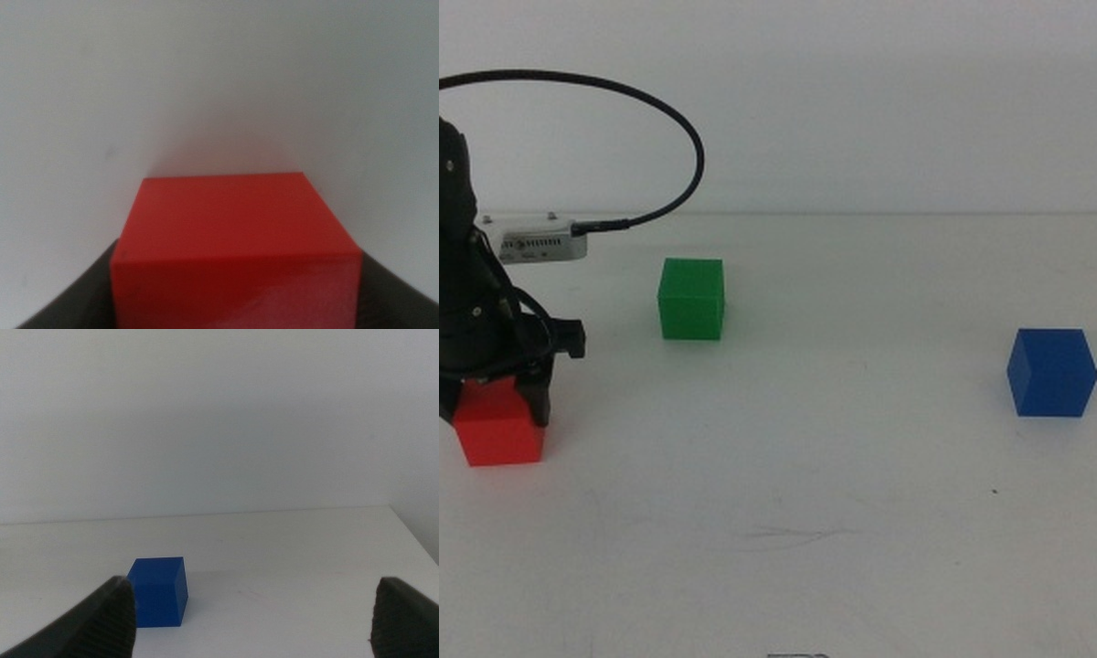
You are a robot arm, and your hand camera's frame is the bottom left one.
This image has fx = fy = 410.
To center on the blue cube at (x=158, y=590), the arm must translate left.
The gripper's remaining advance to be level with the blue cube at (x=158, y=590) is 23.6 centimetres.
